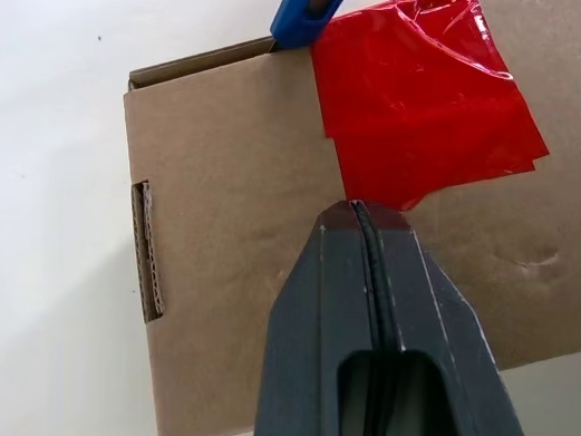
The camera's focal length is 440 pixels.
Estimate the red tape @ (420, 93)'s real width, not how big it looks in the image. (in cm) 4.9 cm
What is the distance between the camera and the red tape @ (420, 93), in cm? 11.0 cm
